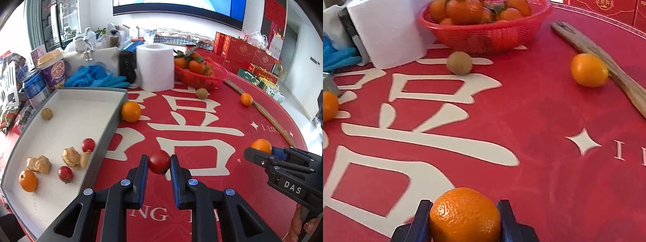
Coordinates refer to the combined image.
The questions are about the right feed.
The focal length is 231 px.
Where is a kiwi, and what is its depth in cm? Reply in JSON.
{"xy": [460, 63], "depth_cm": 22.6}
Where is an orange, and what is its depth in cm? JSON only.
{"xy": [465, 223], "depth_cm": 9.2}
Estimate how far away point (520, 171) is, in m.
0.161
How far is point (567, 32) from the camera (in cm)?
25.6
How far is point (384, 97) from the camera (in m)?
0.242
